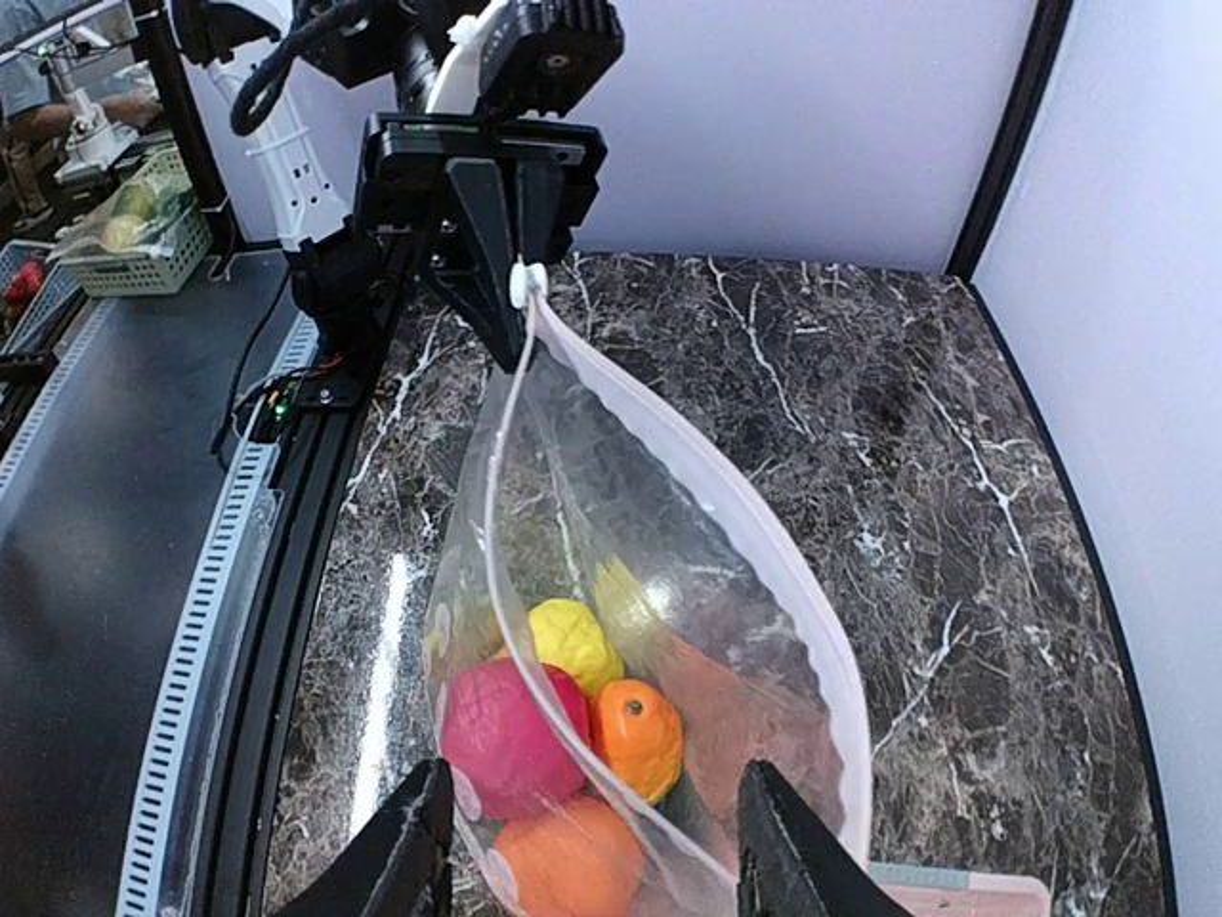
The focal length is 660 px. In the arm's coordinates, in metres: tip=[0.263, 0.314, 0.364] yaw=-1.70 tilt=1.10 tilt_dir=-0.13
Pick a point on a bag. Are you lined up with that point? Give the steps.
Bag: pixel (621, 640)
Spot straight below the gripper: (587, 865)
Gap right in the image ≈ 0.016 m
Gap up in the image ≈ 0.112 m
Image right, in the arm's axes = (cos(yaw), sin(yaw)) = (cos(-1.70), sin(-1.70)) = (-0.129, -0.992)
Image up, in the arm's axes = (-sin(yaw), cos(yaw)) = (0.992, -0.129)
Move = gap right × image right + gap up × image up = 0.016 × (-0.129, -0.992) + 0.112 × (0.992, -0.129) = (0.109, -0.030) m
New position = tip + move = (0.263, 0.314) + (0.109, -0.030) = (0.372, 0.284) m
Distance to move = √(0.109² + (-0.030)²) = 0.113 m
Lined up (within 0.02 m)? 0.113 ≥ 0.02, so no
